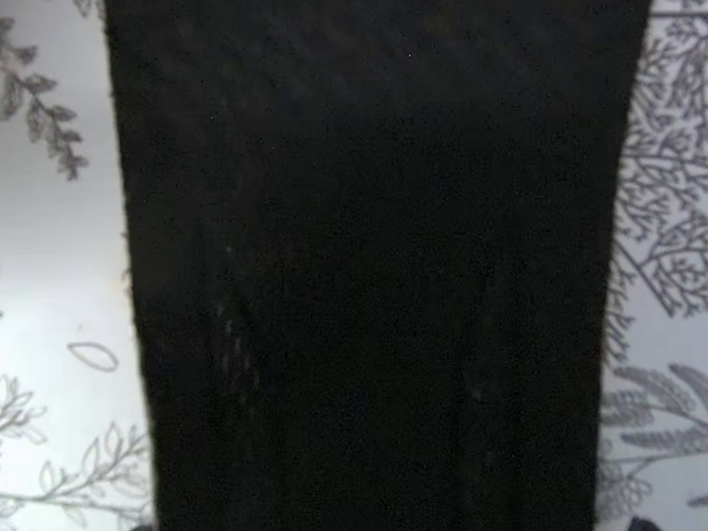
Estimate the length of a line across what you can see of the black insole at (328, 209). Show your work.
Physical size ≈ 7.0 cm
Opposite edges: (127, 209), (613, 209)
Size in the image = 613 - 127 = 486 px
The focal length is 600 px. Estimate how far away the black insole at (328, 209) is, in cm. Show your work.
Depth = focal length * physical size / size in the image = 600 * 7.0 / 486 = 8.6 cm
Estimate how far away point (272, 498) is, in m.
0.087
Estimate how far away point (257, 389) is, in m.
0.085
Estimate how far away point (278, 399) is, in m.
0.086
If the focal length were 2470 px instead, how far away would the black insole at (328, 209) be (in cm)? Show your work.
Depth = focal length * physical size / size in the image = 2470 * 7.0 / 486 = 35.6 cm
